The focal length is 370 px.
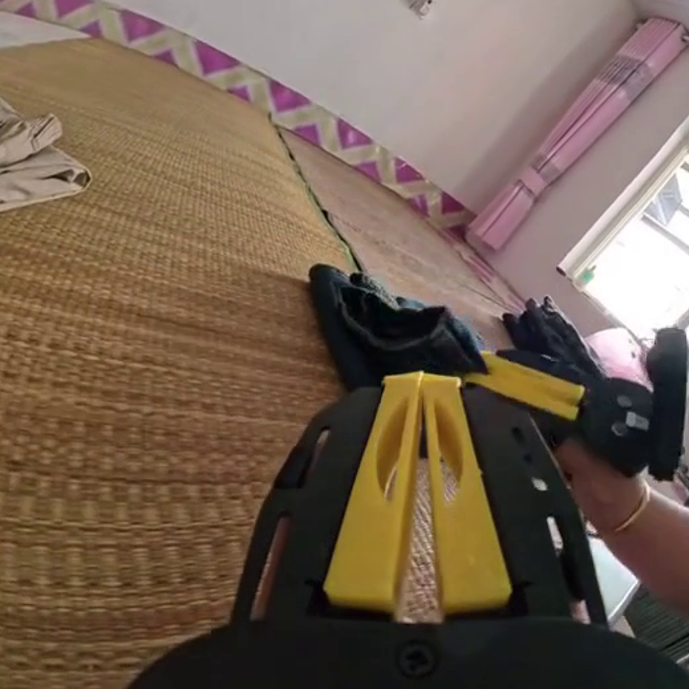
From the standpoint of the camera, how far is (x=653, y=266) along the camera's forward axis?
218.6cm

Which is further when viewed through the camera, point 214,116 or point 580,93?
point 580,93

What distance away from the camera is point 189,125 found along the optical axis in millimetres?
1061

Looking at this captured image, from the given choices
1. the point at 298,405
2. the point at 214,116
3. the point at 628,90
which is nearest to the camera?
the point at 298,405

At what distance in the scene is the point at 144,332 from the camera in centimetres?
35.7

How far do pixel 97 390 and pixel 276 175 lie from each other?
3.393 ft

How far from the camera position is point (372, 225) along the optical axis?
141.4cm

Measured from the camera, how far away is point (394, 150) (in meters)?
2.76

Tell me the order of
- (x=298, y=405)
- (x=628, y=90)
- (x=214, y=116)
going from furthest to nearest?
(x=628, y=90) > (x=214, y=116) > (x=298, y=405)

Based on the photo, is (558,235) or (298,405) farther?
(558,235)

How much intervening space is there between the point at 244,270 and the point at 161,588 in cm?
45.3

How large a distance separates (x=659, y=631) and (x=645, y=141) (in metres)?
3.61

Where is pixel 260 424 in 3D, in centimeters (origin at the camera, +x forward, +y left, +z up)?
(35.3, 8.1, -7.4)

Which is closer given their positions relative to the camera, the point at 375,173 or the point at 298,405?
the point at 298,405

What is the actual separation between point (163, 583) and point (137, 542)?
0.104 feet

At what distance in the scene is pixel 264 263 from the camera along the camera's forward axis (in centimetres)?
61.5

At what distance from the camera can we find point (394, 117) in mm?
2580

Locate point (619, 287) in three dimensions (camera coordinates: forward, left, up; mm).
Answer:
(2366, -2102, 489)

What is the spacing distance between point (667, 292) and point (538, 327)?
1.85 m

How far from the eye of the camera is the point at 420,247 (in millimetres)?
1632

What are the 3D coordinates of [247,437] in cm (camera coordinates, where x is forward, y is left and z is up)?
(33.2, 9.0, -8.2)

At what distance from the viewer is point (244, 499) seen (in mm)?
280

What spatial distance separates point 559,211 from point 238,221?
9.666 ft
